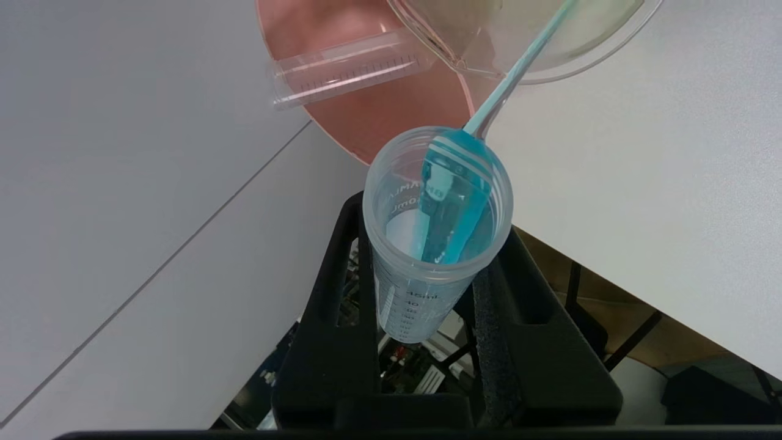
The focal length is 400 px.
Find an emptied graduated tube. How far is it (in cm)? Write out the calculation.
Pixel: (316, 75)
Endpoints: (345, 44), (357, 89)
Apparent size = √((357 - 345)² + (89 - 44)²) = 47 px
True size ≈ 2.9 cm
Distance from the camera = focal length × true size / apparent size = 400 × 2.9 / 47 = 24.7 cm
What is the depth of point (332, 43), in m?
0.268
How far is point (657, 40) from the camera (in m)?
0.185
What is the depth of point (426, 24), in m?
0.126
